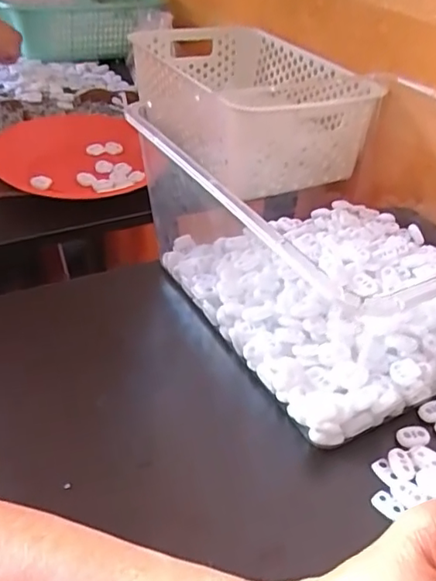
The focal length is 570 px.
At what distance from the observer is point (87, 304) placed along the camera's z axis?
49.1 centimetres

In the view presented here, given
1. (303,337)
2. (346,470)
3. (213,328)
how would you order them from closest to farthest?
(346,470) → (303,337) → (213,328)

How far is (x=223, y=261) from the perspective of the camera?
51.3 centimetres

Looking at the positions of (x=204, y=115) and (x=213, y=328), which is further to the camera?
(x=204, y=115)

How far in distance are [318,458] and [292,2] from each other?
0.842 meters

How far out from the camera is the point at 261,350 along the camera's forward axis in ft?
1.369

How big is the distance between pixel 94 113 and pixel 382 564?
0.712m

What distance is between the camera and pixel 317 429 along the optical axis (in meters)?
0.365

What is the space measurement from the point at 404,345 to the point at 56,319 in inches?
10.93

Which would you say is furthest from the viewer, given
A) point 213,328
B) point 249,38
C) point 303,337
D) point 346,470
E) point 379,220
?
point 249,38

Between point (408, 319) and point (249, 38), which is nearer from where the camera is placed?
point (408, 319)

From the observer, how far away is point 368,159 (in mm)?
694

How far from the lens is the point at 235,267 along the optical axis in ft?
1.639

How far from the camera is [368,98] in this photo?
64.1cm

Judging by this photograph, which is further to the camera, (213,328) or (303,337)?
(213,328)

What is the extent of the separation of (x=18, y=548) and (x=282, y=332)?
0.767ft

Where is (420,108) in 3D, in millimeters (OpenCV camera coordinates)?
(228, -205, 638)

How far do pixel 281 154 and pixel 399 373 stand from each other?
12.25 inches

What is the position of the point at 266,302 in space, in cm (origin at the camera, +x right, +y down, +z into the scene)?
(3.8, 1.0, 45.5)

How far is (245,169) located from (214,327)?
0.249m

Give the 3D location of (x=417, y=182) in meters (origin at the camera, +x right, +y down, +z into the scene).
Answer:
(0.256, -0.139, 0.727)

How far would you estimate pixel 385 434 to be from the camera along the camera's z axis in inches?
15.18

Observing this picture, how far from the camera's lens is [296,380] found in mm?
384
